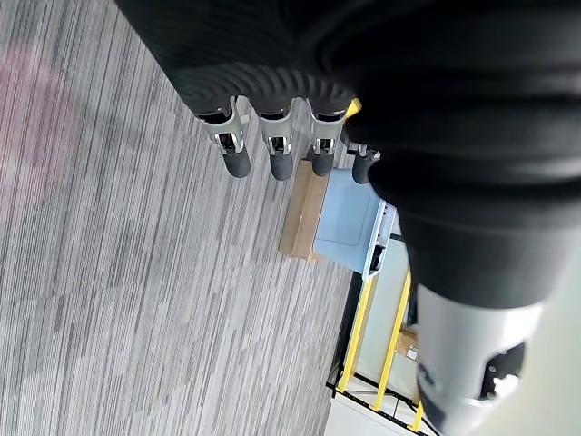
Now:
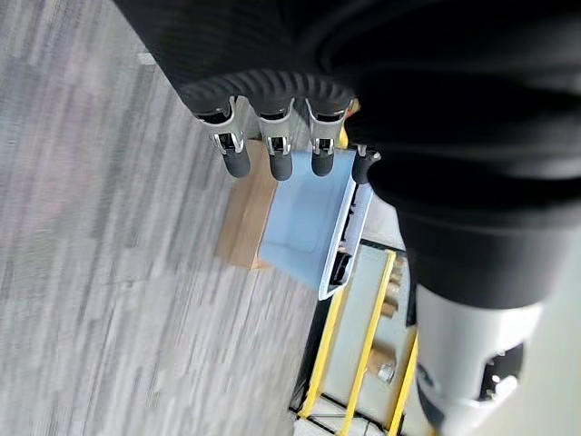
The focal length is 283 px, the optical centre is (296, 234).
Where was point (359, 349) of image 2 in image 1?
[389, 330]
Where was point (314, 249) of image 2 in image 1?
[356, 242]
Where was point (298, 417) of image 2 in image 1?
[334, 392]
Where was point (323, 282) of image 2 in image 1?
[365, 267]
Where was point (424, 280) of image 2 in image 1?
on the gripper
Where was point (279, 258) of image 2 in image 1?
[328, 250]
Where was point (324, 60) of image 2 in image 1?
on the gripper
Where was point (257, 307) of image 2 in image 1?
[305, 292]
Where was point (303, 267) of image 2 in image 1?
[349, 257]
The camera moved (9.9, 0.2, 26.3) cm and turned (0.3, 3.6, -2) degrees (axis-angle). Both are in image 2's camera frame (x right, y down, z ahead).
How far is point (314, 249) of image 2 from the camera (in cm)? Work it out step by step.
Match in image 1: (356, 242)
Lens distortion: small
With the camera's turn undone = (356, 242) rotated by (-0.3, -3.6, 2) degrees = (337, 245)
Shift in x = 337 - 314 = 23 px
Pixels from centre = 337 - 296 = 41 px
Depth = (focal length * move right - pixels from centre * move ahead) / shift = (283 * 9.9 - 41 * 26.3) / 23 = (2801.7 - 1078.3) / 23 = 1723.4 / 23 = 74.9 cm
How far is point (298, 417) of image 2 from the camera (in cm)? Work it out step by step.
Match in image 1: (334, 392)
Lens distortion: small
With the camera's turn undone = (334, 392) rotated by (-0.3, -3.6, 2) degrees = (311, 394)
Shift in y = 394 - 417 = -23 px
Pixels from centre = 394 - 234 = 160 px
Depth = (focal length * move down - pixels from centre * move ahead) / shift = (283 * 0.2 - 160 * 26.3) / (-23) = (56.6 - 4208) / (-23) = -4151.4 / (-23) = 180.5 cm
